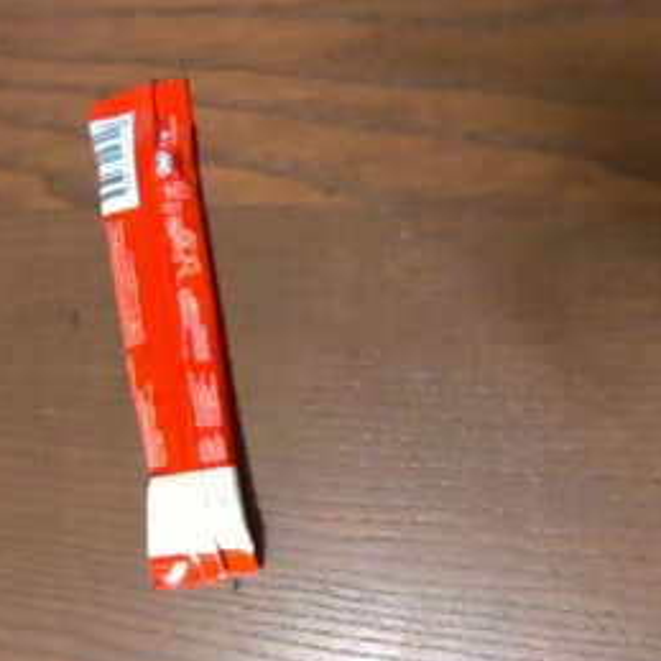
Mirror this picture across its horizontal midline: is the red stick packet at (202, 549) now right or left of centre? Left
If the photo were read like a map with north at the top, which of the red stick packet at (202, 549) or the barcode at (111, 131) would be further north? The barcode
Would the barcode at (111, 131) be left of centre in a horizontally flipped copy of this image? No
